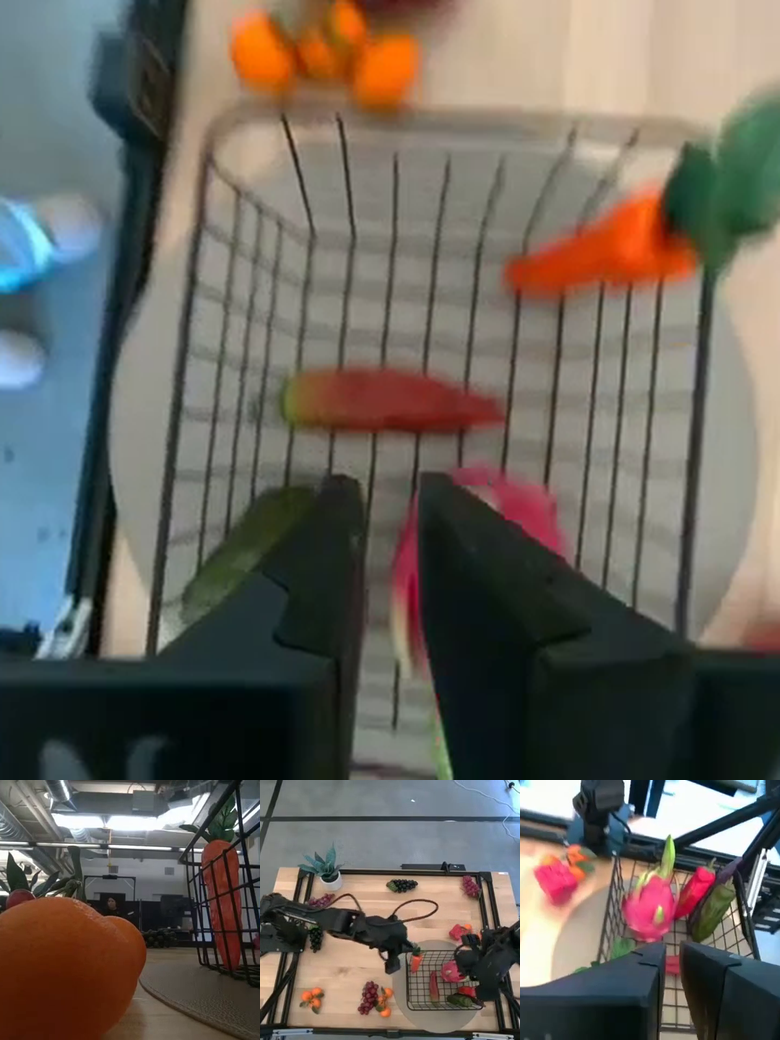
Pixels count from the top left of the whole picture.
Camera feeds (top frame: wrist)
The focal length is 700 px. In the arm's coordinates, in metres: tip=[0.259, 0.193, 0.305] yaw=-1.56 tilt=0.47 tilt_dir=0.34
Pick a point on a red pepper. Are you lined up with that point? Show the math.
Red pepper: pixel (393, 402)
Where the gripper would land: (414, 463)
Offset right in the image: about -0.012 m
Offset up in the image: about 0.035 m
Image right, in the arm's axes = (cos(yaw), sin(yaw)) = (cos(-1.56), sin(-1.56)) = (0.011, -1.000)
Image up, in the arm's axes = (-sin(yaw), cos(yaw)) = (1.000, 0.011)
Move = offset right * image right + offset up * image up = -0.012 * (0.011, -1.000) + 0.035 * (1.000, 0.011) = (0.035, 0.012) m
Target = tip + move = (0.259, 0.193) + (0.035, 0.012) = (0.294, 0.205) m
Distance to move = sqrt(0.035^2 + 0.012^2) = 0.037 m
Lined up (within 0.02 m)? 0.037 >= 0.02, so no
